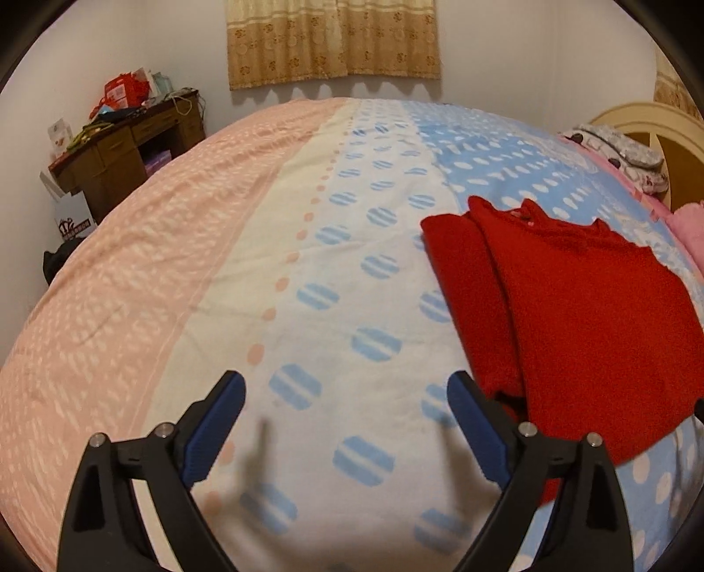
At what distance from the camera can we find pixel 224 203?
0.282 meters

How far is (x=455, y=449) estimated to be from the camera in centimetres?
11.7

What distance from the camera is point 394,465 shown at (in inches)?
4.54

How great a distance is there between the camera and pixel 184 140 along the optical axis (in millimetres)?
1477

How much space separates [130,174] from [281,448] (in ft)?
5.617

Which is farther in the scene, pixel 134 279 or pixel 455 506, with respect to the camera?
pixel 134 279

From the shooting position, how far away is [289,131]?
490mm

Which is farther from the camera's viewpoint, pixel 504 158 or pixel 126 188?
pixel 126 188

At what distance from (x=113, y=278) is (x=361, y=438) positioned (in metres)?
0.276

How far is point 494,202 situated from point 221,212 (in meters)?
0.321

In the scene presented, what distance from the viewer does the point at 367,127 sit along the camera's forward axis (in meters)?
0.496

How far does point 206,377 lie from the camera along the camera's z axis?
149 mm

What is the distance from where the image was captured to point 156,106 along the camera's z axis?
106.9cm

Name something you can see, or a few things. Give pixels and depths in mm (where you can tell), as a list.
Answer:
- bedspread (247, 273): 211 mm
- headboard (647, 128)
- red knitted sweater (585, 317)
- cluttered wooden desk (128, 145)

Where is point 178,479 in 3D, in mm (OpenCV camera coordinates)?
(-42, 46, 48)

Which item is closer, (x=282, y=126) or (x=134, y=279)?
(x=134, y=279)

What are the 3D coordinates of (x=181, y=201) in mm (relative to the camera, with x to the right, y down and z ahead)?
(-207, -126, 281)

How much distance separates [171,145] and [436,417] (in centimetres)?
223.6
